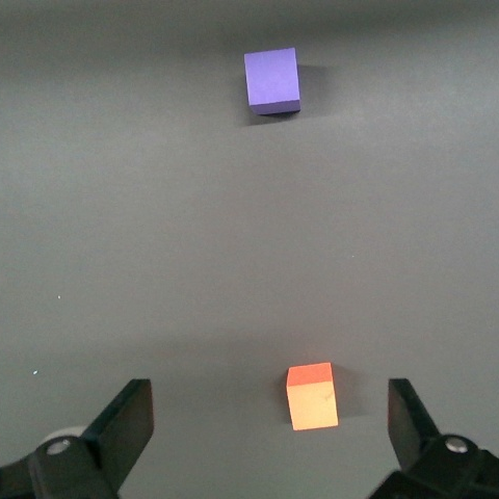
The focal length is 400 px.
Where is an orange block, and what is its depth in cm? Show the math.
Pixel: (311, 396)
Endpoints: (307, 365), (315, 428)
Apparent span = sqrt((315 - 307)^2 + (428 - 365)^2) = 64 px
True span: about 8.2 cm
Depth = focal length * true span / apparent span = 400 * 8.2 / 64 = 51.2 cm
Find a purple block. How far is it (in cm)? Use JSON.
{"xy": [272, 80], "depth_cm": 47.7}
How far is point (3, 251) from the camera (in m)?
0.58
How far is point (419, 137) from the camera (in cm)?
52.9
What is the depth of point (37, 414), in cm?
61.5
